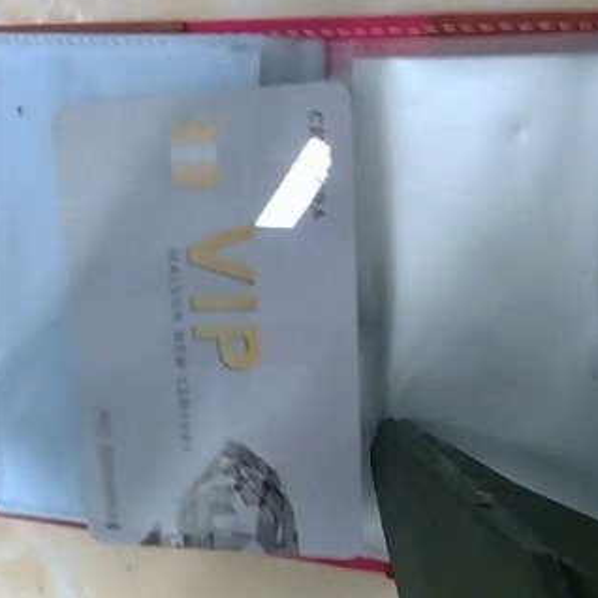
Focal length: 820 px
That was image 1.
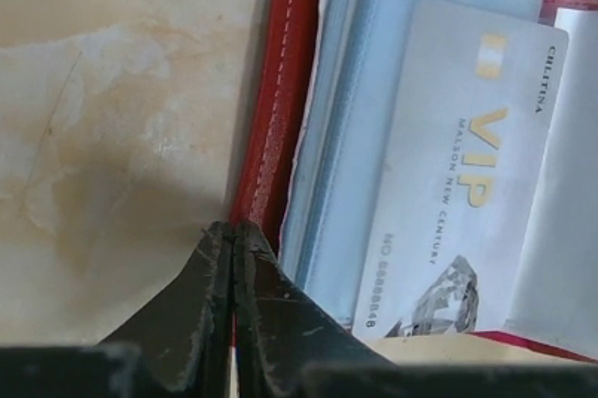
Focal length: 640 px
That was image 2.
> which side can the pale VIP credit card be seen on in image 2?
right
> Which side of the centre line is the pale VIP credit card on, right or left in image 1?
left
